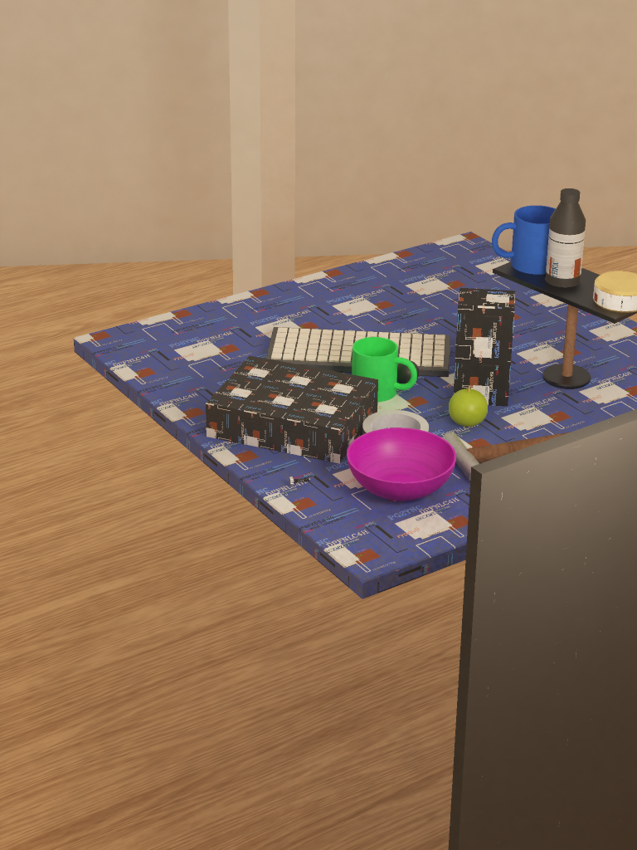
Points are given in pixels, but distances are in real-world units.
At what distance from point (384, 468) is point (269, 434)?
0.606 ft

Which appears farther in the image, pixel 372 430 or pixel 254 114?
pixel 254 114

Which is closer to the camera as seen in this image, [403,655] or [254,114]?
[403,655]

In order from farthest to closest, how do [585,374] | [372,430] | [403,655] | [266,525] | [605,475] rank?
1. [266,525]
2. [403,655]
3. [585,374]
4. [372,430]
5. [605,475]

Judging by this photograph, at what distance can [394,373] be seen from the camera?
2774mm

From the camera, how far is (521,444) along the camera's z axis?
2.621m

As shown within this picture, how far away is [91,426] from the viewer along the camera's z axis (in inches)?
163.66

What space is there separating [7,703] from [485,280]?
117.7 centimetres

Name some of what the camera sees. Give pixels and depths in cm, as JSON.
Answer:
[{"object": "mug", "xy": [381, 365], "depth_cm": 274.9}]

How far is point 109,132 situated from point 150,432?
3.457ft

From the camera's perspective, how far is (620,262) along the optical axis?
500.3cm

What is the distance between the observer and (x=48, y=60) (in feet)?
15.308

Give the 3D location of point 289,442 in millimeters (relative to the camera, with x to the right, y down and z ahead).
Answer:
(-43, 25, 2627)

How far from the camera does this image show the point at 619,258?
502.8 cm

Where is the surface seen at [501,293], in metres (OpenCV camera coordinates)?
(0.285, -0.205, 2.731)

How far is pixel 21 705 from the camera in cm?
324.7

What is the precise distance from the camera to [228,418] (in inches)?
104.27

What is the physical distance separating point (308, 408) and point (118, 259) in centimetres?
243.6
